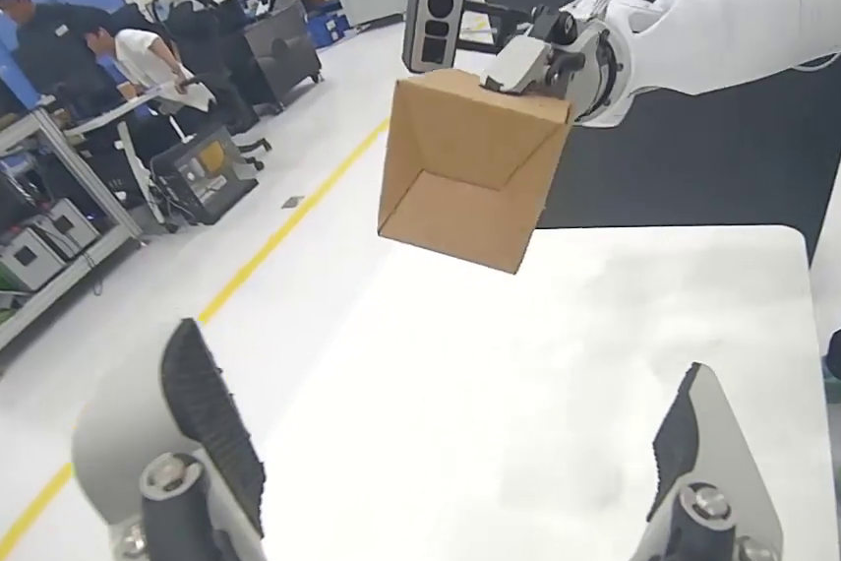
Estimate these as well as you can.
<question>4 cm: is the carton at [463, 172] wider than that? (Y/N)</question>
<answer>Y</answer>
